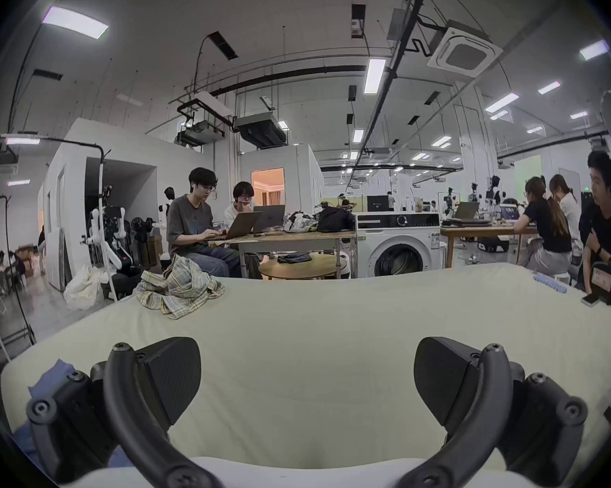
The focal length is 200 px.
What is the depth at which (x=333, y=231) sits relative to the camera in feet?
4.12

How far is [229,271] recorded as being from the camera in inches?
55.76

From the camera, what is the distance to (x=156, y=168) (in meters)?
3.53

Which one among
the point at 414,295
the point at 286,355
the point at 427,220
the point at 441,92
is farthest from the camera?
the point at 441,92

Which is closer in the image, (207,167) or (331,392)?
(331,392)

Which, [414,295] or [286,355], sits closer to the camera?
[286,355]

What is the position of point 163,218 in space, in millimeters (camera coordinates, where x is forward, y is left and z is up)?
(2924, 2515, 442)

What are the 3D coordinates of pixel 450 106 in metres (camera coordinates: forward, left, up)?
(4.295, -4.777, 4.495)

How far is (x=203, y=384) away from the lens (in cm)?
27.6

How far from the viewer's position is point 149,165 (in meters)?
3.37

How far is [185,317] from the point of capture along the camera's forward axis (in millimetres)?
519

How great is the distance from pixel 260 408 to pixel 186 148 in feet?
19.89

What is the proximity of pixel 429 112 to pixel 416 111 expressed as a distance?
1.715ft

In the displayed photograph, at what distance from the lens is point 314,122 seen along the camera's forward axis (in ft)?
22.91

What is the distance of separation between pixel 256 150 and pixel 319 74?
3.09 metres

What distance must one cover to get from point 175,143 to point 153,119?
39.44 inches

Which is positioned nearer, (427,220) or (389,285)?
(389,285)

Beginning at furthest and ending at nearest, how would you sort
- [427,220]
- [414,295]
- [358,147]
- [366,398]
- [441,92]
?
1. [358,147]
2. [441,92]
3. [427,220]
4. [414,295]
5. [366,398]

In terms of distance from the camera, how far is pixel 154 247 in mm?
3468

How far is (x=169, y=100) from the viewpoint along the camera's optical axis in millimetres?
3501

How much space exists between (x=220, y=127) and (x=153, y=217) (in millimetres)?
3214

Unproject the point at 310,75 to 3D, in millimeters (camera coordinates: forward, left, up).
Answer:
(4342, -159, 4846)

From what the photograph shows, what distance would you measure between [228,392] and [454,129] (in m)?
8.03
